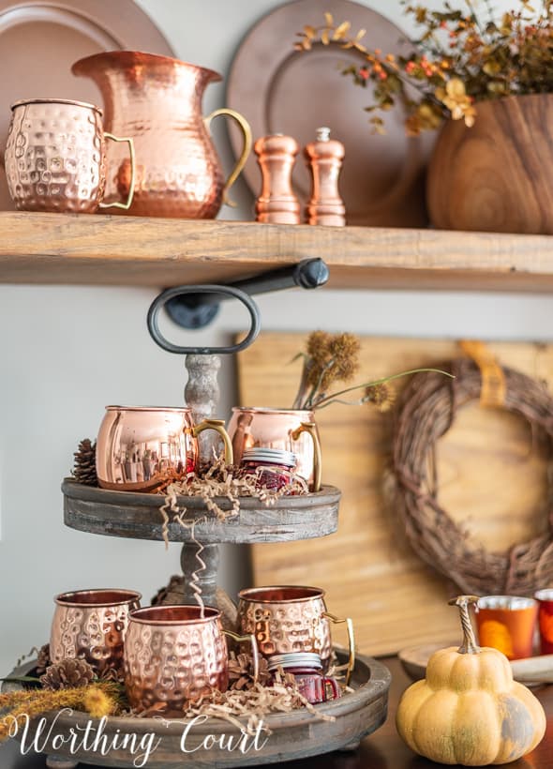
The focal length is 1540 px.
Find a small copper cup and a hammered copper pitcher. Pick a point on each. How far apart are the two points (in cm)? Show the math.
Small copper cup: at (150, 446), depth ≈ 141.7 cm
Hammered copper pitcher: at (163, 133), depth ≈ 149.5 cm
Gap across the image ≈ 30.0 cm
Depth gap = 149.5 - 141.7 = 7.8 cm
Straight-line distance = √(gap across the image² + depth gap²) = √(30.0² + 7.8²) = 31.0 cm
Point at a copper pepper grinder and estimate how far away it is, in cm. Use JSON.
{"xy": [325, 180], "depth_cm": 163.0}
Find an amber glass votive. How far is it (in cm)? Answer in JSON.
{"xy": [507, 624], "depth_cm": 168.2}
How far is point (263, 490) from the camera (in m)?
1.41
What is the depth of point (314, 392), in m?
1.60
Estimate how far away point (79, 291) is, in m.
1.73
